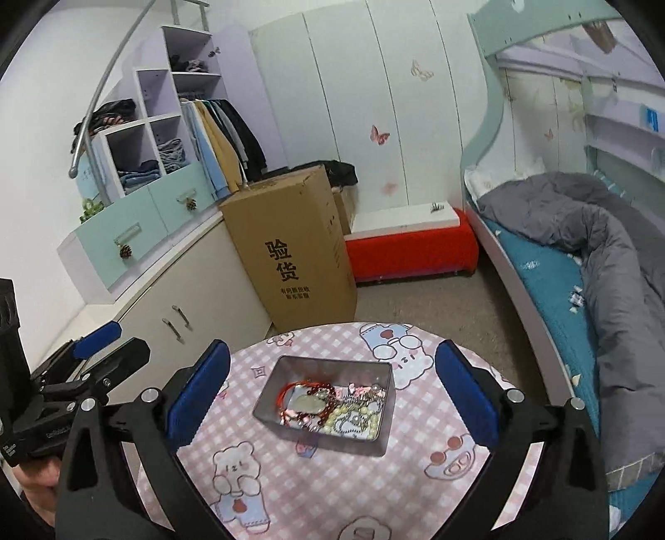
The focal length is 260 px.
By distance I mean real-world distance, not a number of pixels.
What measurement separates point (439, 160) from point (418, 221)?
442mm

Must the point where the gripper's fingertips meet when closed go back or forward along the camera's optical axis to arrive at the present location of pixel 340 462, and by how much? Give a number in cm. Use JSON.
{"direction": "forward", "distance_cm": 10.3}

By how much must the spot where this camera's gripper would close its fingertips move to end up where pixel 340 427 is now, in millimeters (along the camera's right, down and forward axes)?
(10, 153, 140)

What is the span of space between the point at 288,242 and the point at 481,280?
1.156 metres

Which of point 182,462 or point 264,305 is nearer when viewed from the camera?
point 182,462

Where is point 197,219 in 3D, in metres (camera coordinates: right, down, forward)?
(-0.622, -0.239, 1.063)

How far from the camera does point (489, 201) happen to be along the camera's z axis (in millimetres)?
1123

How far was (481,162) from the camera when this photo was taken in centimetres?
130.9

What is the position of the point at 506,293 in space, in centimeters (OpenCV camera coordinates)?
(100.9, 13.0, 123.1)

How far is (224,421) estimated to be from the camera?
1.002ft

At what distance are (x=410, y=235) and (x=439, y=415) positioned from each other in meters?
1.195

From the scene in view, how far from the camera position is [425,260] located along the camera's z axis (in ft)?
4.606

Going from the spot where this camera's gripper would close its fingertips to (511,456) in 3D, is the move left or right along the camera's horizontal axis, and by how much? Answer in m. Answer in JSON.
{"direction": "right", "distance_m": 0.044}

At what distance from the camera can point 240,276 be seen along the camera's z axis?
119.6cm

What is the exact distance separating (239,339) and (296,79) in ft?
4.966

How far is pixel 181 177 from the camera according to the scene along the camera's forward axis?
3.121ft

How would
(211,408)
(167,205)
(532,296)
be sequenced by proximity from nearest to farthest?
1. (211,408)
2. (532,296)
3. (167,205)

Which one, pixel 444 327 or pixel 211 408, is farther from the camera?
pixel 444 327

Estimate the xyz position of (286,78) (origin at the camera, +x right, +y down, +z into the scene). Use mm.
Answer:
(-274, -1183, 1238)

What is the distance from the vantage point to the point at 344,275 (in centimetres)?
131.2

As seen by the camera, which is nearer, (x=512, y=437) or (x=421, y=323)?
(x=512, y=437)

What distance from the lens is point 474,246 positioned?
1.294m

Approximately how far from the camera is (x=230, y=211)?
1.040m

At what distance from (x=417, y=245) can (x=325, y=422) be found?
1.228m

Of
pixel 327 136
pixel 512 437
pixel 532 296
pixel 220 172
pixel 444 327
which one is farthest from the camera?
pixel 327 136

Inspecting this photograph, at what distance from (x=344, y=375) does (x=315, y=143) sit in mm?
1500

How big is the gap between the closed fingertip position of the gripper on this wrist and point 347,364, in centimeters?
16.7
